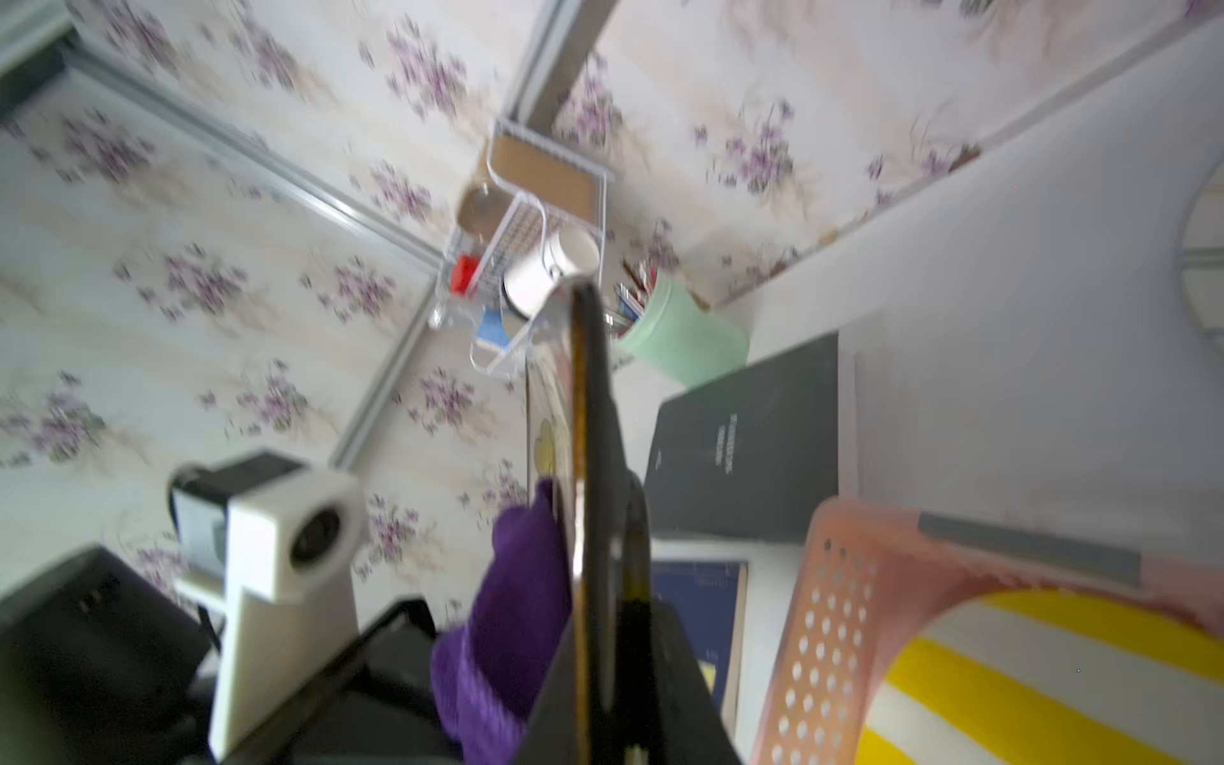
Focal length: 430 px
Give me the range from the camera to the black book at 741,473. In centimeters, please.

Around 43.0 cm.

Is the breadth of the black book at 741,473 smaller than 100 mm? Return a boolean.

false

